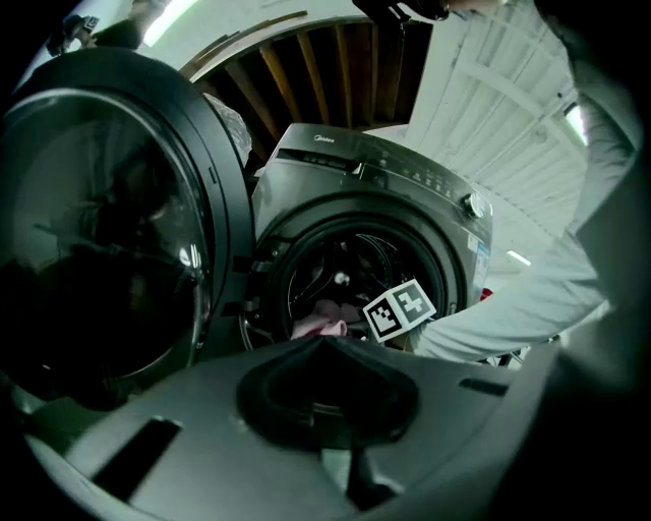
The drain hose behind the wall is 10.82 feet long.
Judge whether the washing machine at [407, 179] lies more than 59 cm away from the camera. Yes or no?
no
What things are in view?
Washing machine, open round door, pink cloth, marker cube, sleeved arm, ceiling lights
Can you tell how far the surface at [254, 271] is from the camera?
26.2 cm
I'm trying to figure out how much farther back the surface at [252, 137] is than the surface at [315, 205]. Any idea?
103.3 cm
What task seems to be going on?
Someone seems to be loading or unloading laundry.
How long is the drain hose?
10.82 feet
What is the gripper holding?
The gripper doesn't appear to be holding anything that can be clearly seen.
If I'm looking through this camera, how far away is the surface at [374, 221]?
28.5 cm
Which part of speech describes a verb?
An adverb
